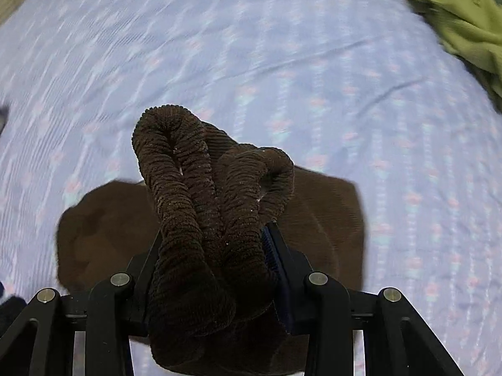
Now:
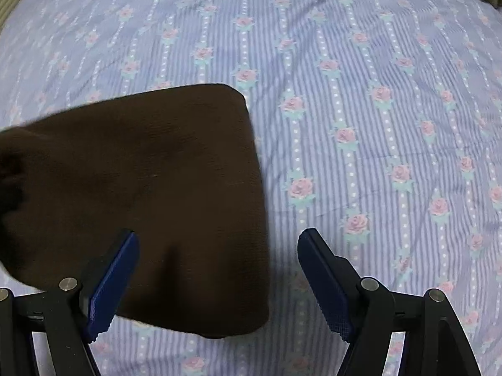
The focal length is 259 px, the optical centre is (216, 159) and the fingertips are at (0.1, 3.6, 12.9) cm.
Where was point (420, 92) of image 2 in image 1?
[437, 200]
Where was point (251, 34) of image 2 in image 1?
[323, 119]
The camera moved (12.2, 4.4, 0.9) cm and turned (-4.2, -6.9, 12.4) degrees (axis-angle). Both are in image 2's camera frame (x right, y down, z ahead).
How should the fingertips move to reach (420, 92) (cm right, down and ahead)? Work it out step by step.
Same point in image 1: (437, 200)
Lens distortion: too large to triangulate
Depth ≈ 21.9 cm
Right of the camera ≈ 23.0 cm
Down from the camera ≈ -7.6 cm
From the fingertips = (right, down, depth) - fingertips = (23.0, -7.6, 21.9) - (0.1, 3.6, 12.9) = (22.9, -11.2, 9.0) cm
Is that point where the fingertips would close? no
